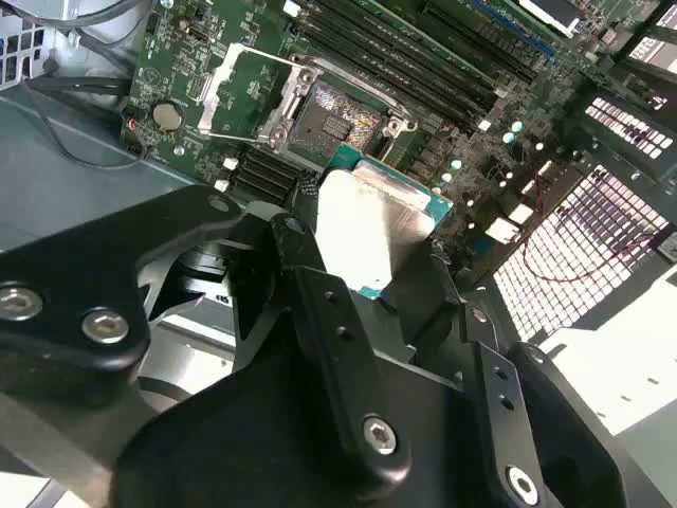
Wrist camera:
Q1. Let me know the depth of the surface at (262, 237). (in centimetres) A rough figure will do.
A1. 11 centimeters.

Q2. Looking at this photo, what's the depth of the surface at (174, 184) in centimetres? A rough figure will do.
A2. 32 centimeters.

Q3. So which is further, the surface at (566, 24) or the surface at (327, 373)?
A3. The surface at (566, 24).

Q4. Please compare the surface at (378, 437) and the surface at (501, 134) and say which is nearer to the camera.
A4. The surface at (378, 437).

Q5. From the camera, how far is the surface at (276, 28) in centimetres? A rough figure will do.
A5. 27 centimeters.

